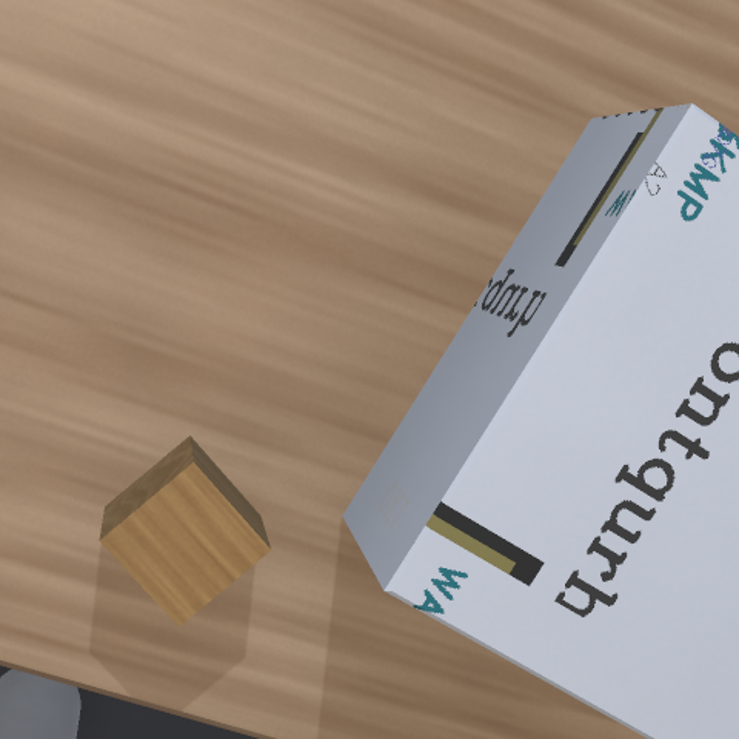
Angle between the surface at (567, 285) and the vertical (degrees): 1°
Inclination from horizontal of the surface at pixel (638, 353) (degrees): 0°
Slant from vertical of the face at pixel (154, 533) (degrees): 90°
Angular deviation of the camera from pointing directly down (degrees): 14°
